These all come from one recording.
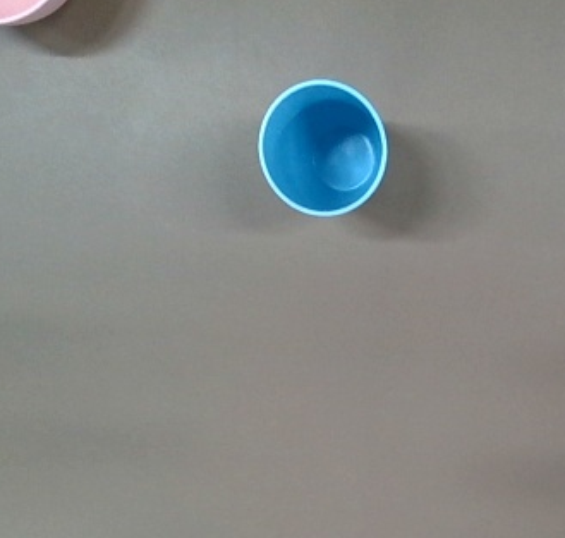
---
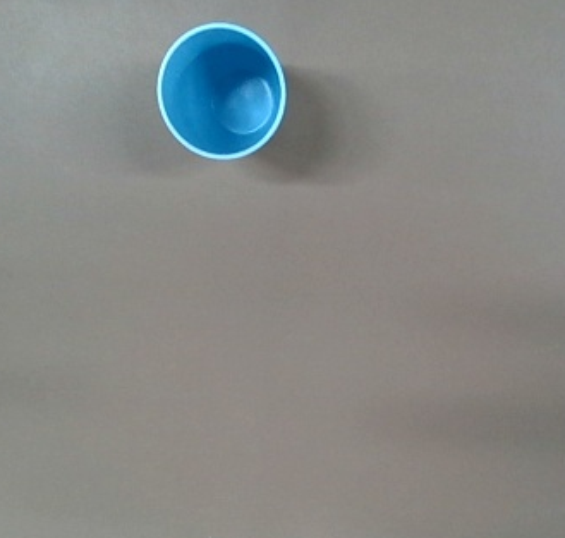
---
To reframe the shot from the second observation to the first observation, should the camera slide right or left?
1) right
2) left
2)
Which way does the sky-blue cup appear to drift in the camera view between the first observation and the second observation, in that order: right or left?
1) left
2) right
1)
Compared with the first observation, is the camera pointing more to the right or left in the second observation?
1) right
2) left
1)
